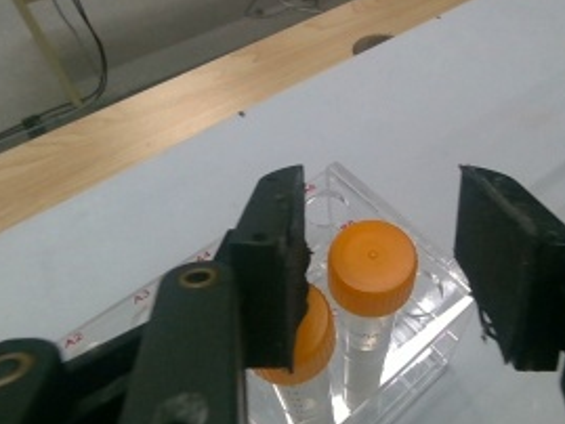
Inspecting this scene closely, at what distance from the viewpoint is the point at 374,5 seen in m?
0.45

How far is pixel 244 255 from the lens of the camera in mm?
75

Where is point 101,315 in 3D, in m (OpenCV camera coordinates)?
(-0.060, 0.035, 0.161)

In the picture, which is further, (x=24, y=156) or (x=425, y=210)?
(x=24, y=156)

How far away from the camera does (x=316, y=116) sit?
0.32m

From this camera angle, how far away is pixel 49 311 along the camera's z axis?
250 millimetres

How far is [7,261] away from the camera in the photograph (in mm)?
274

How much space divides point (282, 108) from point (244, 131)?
0.112ft

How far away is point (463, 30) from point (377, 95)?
11.6cm

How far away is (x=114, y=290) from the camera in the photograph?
0.828ft

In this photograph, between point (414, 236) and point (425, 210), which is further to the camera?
point (425, 210)

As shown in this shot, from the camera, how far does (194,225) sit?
0.893 ft

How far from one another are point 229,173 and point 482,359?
18.1 cm

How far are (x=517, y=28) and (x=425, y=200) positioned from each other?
21.1 cm

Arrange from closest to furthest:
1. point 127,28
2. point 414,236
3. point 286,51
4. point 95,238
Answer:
1. point 414,236
2. point 95,238
3. point 286,51
4. point 127,28

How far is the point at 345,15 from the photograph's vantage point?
43.9cm

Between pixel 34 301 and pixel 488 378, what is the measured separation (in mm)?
230

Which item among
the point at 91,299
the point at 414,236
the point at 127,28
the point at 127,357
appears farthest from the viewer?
the point at 127,28

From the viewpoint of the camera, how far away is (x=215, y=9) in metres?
1.86

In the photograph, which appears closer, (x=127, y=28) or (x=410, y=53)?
(x=410, y=53)

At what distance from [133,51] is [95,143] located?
1.52 metres

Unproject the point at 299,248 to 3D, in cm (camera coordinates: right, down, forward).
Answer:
(0.3, 0.7, 8.5)

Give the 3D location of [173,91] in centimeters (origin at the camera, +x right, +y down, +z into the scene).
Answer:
(-8.9, -10.1, 38.9)
